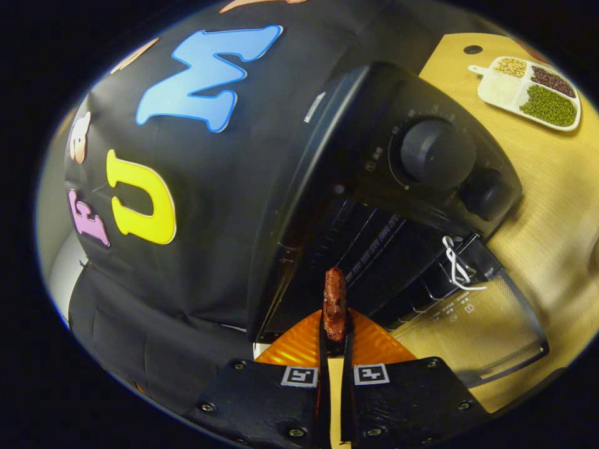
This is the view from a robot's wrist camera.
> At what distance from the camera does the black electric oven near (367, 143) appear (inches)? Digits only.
3.0
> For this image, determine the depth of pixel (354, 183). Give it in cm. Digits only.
8.9
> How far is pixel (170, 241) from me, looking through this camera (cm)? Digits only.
49.9
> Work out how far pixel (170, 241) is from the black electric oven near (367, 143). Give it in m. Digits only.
0.602
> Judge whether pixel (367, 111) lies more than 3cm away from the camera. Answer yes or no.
yes
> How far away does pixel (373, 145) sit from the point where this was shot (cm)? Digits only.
7.6
